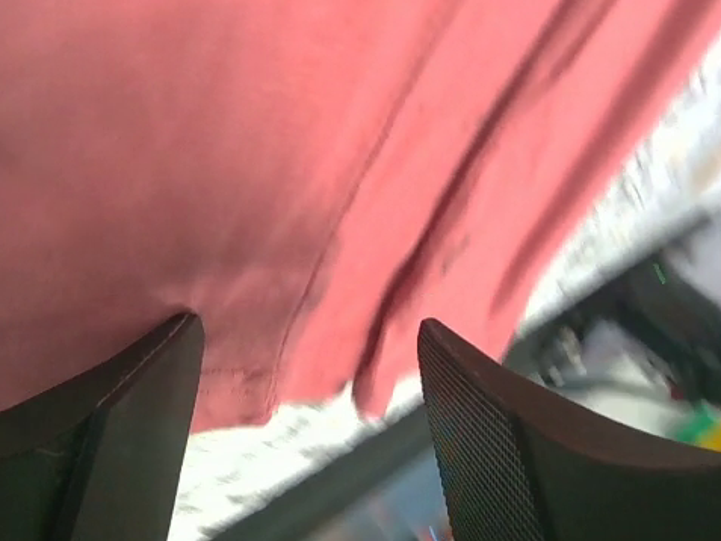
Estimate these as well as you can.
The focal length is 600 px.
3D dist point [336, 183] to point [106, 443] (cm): 8.4
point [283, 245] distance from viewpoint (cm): 14.9
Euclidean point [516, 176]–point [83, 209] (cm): 14.0
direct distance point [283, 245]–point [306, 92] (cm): 4.4
